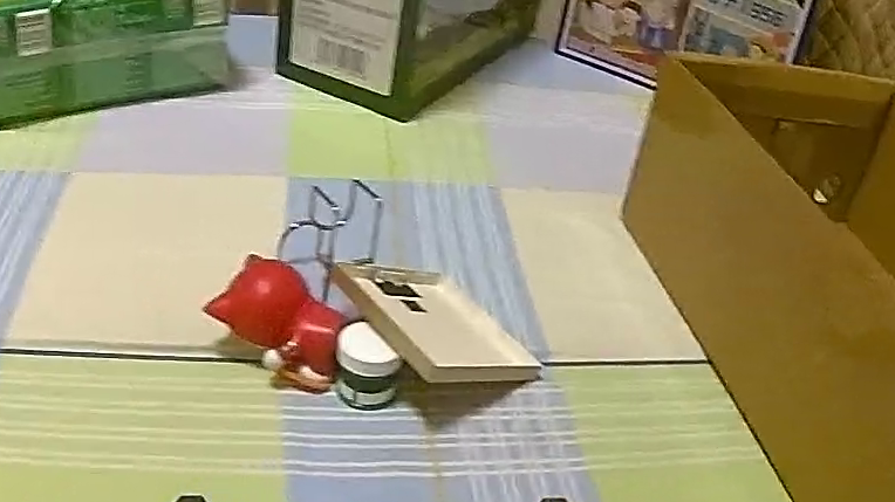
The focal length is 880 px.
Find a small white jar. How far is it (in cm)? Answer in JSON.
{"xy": [368, 366], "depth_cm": 41.0}
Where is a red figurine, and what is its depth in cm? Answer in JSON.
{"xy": [284, 305], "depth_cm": 42.6}
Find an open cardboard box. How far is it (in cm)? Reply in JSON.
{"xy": [808, 282], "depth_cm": 38.3}
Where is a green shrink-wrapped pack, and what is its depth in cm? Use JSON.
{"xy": [43, 15], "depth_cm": 54.3}
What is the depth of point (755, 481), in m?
0.414
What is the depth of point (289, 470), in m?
0.390
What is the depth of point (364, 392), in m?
0.421
